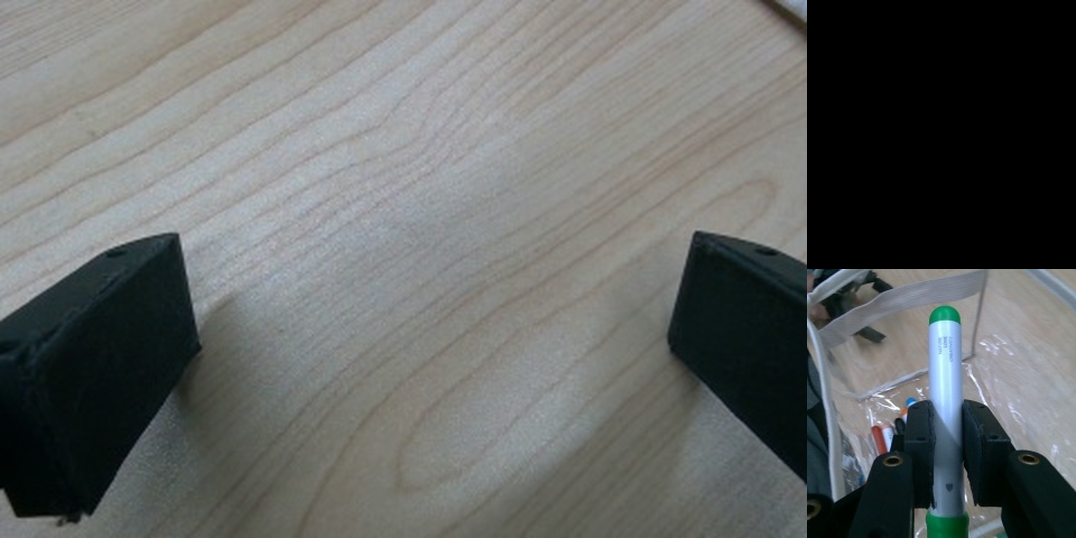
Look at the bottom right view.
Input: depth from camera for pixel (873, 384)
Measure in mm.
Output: 389 millimetres
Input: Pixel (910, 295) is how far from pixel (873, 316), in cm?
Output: 4.7 centimetres
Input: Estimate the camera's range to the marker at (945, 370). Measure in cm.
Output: 11.6 centimetres
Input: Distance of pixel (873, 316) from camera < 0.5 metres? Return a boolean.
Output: True
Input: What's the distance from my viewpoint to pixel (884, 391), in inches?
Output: 15.1 inches
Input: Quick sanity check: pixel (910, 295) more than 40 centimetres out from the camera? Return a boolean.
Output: False
